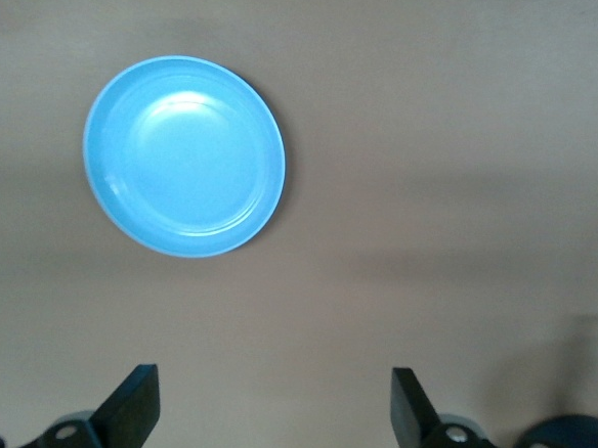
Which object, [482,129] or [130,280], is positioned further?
[130,280]

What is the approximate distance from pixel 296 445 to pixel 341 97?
450mm

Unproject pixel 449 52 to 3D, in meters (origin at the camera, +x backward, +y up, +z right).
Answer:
(-0.382, 0.166, 0.145)

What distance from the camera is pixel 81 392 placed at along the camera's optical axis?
1.683ft

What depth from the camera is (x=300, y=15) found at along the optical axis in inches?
14.85

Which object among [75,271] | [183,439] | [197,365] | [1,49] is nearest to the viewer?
[1,49]

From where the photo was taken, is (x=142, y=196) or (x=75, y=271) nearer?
(x=142, y=196)

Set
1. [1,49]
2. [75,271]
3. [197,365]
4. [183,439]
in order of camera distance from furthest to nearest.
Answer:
[183,439], [197,365], [75,271], [1,49]

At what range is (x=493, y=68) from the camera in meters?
0.385

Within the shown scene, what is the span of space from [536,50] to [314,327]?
1.222 feet

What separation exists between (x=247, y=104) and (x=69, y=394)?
0.441 metres

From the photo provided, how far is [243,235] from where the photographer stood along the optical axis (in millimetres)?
424

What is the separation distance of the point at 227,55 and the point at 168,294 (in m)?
0.272

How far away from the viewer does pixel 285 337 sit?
480 millimetres

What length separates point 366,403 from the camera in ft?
1.659

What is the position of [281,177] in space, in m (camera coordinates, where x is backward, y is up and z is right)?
(-0.401, 0.047, -0.018)

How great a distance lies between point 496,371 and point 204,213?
40.5 cm

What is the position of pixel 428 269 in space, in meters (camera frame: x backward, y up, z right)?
(-0.448, -0.052, 0.148)

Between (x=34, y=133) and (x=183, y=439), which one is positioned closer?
(x=34, y=133)

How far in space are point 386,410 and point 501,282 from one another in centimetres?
22.1

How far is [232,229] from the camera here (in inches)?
16.91

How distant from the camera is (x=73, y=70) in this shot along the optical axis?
397mm

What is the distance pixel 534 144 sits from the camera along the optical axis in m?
0.405
